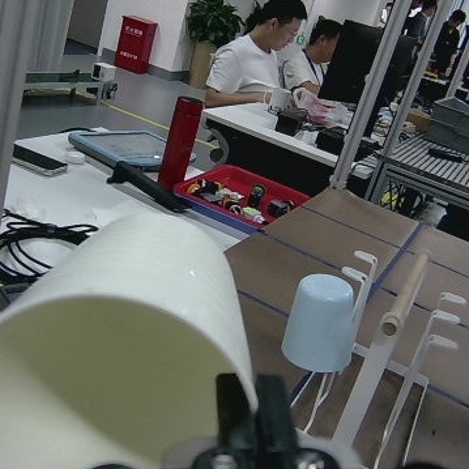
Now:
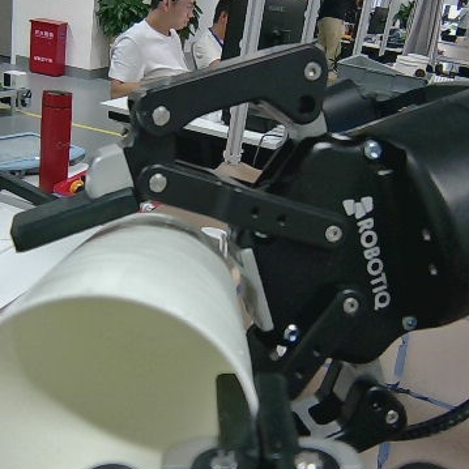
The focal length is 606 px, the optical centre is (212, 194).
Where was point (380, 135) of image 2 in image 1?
moved
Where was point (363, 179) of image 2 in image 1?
moved
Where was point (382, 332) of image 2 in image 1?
moved
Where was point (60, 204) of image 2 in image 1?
moved
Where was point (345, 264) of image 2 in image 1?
moved
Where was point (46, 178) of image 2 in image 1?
[166, 177]
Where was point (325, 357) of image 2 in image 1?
moved
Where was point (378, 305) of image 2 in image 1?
moved
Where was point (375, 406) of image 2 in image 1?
moved
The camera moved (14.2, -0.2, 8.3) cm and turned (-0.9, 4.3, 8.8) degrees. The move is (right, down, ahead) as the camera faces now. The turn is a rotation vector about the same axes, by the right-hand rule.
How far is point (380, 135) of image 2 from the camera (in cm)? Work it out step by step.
Match in image 1: it moved, so can't triangulate
Estimated depth ≈ 19.4 cm
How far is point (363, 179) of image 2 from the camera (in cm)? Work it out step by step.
Match in image 1: it moved, so can't triangulate
Estimated depth ≈ 19.4 cm
